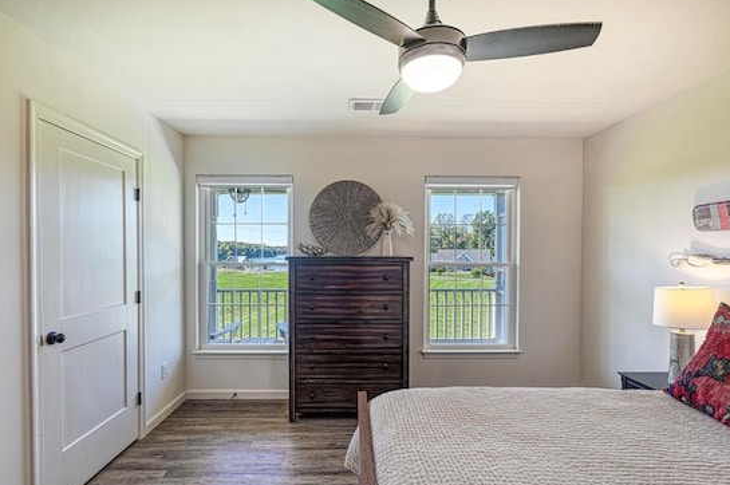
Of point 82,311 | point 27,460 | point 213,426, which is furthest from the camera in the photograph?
point 213,426

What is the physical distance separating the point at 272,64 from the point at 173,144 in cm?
164

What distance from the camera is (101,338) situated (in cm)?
234

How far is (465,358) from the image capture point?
3.56 meters

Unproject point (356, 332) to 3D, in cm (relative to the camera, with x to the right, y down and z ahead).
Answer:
(-7, 77, 307)

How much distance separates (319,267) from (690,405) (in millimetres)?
2395

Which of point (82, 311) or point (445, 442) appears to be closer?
point (445, 442)

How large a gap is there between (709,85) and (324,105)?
2487 millimetres

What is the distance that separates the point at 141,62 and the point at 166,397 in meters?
2.65

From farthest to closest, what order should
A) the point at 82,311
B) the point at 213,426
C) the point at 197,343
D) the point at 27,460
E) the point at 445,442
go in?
the point at 197,343 → the point at 213,426 → the point at 82,311 → the point at 27,460 → the point at 445,442

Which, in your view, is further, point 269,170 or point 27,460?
point 269,170

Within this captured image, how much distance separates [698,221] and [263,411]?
3543 millimetres

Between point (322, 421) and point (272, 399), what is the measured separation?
2.25 feet

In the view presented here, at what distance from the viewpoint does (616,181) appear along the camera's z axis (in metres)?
3.17

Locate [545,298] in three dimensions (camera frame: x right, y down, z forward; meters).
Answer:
(1.76, 0.55, 3.60)

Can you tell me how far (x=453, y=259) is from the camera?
366 centimetres

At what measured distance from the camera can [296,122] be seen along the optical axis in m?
3.15

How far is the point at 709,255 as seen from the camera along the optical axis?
232 centimetres

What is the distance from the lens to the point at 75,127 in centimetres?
213

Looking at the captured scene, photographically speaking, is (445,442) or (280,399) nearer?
(445,442)

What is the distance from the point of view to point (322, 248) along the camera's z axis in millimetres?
3417

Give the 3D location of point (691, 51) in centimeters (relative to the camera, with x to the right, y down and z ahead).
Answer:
(177, -103, 207)

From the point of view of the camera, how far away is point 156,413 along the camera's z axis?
2962 mm
